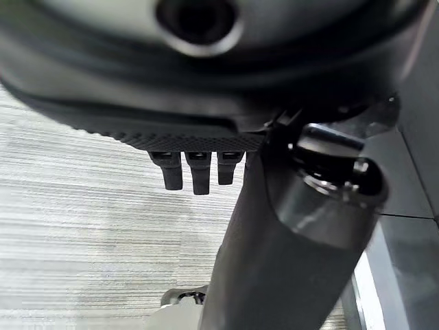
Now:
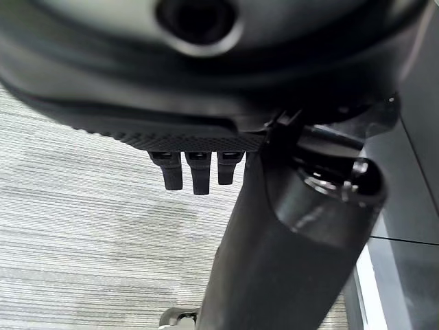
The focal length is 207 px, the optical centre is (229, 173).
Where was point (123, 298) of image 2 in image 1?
[122, 282]
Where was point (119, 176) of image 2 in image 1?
[109, 163]
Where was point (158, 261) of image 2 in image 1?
[155, 246]
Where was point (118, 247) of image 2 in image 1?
[114, 234]
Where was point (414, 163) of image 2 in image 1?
[405, 138]
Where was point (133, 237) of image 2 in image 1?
[128, 223]
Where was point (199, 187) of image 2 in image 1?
on the gripper
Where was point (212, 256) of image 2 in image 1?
[209, 237]
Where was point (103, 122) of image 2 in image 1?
on the gripper
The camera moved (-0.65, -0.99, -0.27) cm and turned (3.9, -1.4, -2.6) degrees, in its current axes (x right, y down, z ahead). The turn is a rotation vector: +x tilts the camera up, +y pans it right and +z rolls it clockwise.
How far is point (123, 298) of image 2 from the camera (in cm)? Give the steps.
Match in image 1: (122, 282)
Lens distortion: small
Corrected for the turn = (122, 282) rotated by (-3.9, 1.4, 2.6) degrees = (119, 294)
Shift in x = 119 - 123 = -4 px, too small to triangulate
Depth ≈ 48.3 cm
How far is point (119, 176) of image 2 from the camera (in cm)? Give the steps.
Match in image 1: (109, 163)
Lens distortion: small
Corrected for the turn = (109, 163) rotated by (-3.9, 1.4, 2.6) degrees = (116, 172)
Shift in y = 172 - 176 = -4 px, too small to triangulate
Depth ≈ 57.0 cm
